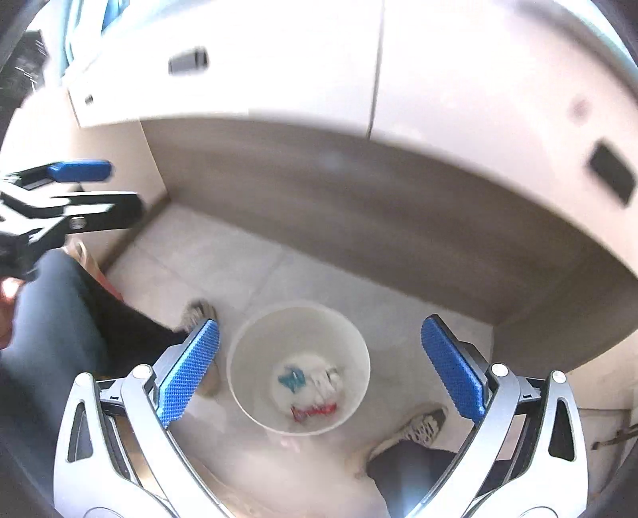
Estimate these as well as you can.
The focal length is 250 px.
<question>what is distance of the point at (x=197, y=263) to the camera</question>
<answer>Approx. 32.1 inches.</answer>
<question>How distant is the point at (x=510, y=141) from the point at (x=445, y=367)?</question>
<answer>Approx. 6.9 inches.</answer>
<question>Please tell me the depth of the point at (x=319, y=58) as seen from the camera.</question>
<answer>Approx. 6.2 inches.</answer>
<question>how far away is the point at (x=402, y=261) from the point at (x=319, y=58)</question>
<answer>Approx. 22.5 inches.</answer>
